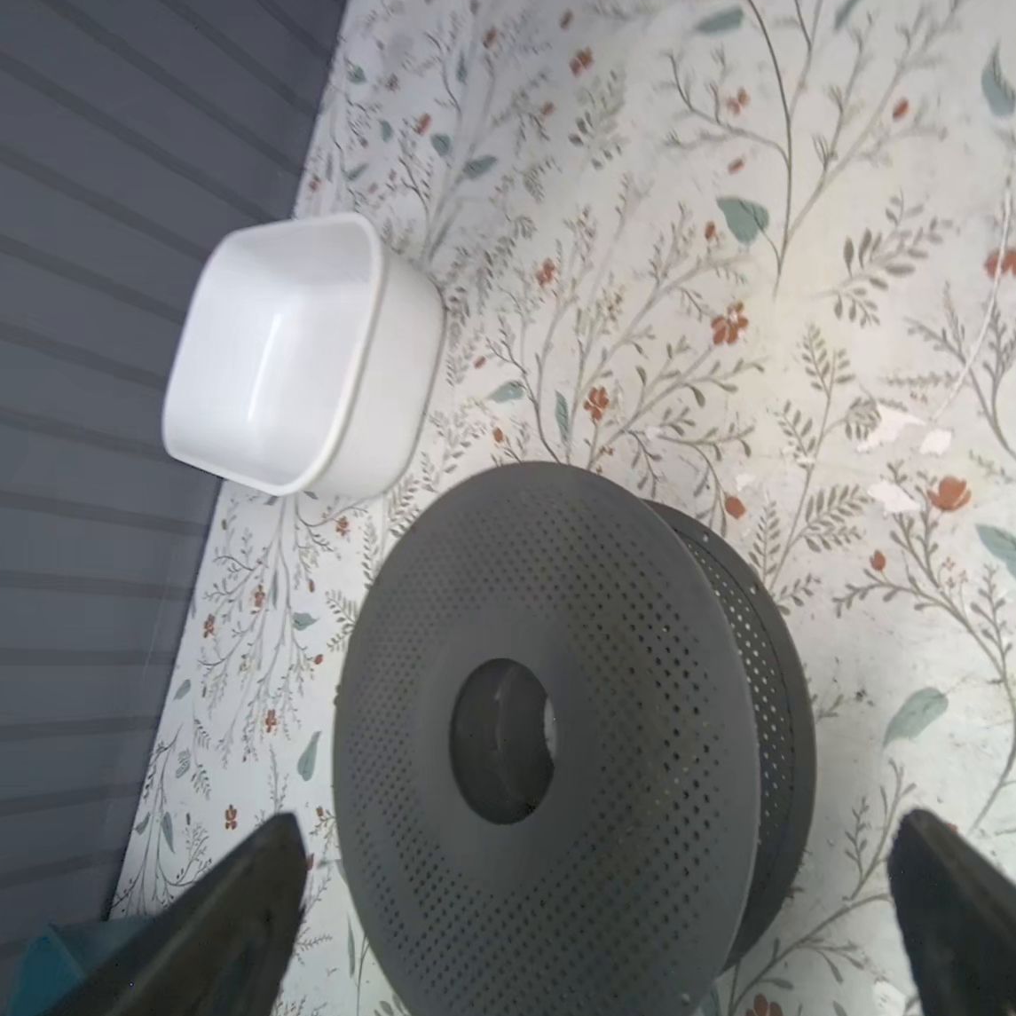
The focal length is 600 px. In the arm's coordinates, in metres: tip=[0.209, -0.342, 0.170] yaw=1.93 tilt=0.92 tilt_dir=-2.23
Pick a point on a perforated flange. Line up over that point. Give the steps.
Perforated flange: at (557, 923)
Spot straight below the gripper: (837, 757)
Gap right in the image ≈ -0.077 m
Gap up in the image ≈ -0.045 m
Image right, in the arm's axes = (cos(yaw), sin(yaw)) = (cos(1.93), sin(1.93)) = (-0.352, 0.936)
Image up, in the arm's axes = (-sin(yaw), cos(yaw)) = (-0.936, -0.352)
Move = gap right · image right + gap up · image up = -0.077 · (-0.352, 0.936) + (-0.045) · (-0.936, -0.352) = (0.069, -0.056) m
Target = tip + move = (0.209, -0.342) + (0.069, -0.056) = (0.278, -0.398) m
Distance to move = √(0.069² + (-0.056)²) = 0.089 m
Lined up before moving (within 0.02 m)? 0.089 ≥ 0.02, so no
